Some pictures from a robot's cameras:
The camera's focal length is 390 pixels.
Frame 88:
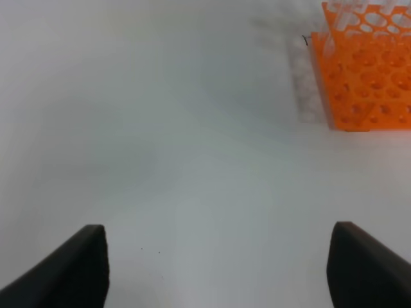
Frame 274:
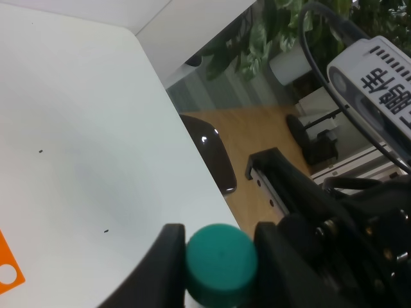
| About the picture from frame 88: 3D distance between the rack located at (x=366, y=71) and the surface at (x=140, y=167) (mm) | 264 |
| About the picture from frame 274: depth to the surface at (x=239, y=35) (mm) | 1644 |
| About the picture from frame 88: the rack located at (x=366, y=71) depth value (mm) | 426 |
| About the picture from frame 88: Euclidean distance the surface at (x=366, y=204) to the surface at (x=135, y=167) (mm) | 243 |
